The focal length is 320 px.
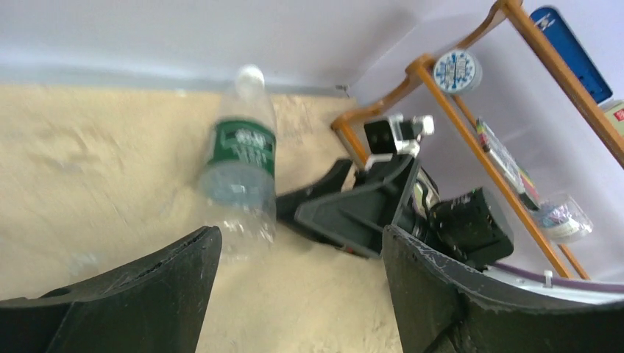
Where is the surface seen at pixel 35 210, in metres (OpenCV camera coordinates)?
(-0.173, 0.019, 0.194)

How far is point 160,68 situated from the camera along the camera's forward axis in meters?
0.332

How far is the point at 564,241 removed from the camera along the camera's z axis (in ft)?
1.546

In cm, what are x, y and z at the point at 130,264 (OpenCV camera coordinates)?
(-5.6, 2.5, 9.5)

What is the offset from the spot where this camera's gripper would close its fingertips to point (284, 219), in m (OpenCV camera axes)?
(-0.023, 0.014, 0.157)

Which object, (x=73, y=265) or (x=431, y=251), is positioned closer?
(x=431, y=251)

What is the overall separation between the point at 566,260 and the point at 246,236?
561 mm

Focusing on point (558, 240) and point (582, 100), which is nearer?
point (582, 100)

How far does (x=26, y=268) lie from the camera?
0.583 ft

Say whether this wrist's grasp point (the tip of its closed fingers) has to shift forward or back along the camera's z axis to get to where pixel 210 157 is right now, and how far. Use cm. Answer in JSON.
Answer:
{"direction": "forward", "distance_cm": 11.6}

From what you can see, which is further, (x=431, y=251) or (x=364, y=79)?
(x=364, y=79)

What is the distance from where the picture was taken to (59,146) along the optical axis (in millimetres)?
222

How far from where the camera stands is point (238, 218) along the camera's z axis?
24.8 centimetres

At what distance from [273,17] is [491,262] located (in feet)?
1.156

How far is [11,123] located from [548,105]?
2.253 feet

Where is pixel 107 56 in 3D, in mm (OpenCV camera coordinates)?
(-188, -112, 283)

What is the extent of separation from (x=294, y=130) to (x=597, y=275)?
0.575m

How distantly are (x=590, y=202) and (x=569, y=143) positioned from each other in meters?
0.104

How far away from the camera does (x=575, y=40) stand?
0.422 metres

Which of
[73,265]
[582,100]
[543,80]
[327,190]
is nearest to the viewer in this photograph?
[73,265]

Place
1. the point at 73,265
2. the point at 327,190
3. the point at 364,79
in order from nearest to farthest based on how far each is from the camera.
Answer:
the point at 73,265, the point at 327,190, the point at 364,79

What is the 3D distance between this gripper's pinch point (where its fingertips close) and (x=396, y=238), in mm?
46

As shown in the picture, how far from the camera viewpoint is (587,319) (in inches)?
1.61

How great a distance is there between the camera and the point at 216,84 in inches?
15.00

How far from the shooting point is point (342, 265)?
0.363 m

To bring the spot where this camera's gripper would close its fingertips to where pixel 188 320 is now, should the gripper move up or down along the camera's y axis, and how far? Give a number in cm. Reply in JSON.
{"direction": "down", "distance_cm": 2.5}

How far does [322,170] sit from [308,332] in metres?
0.216
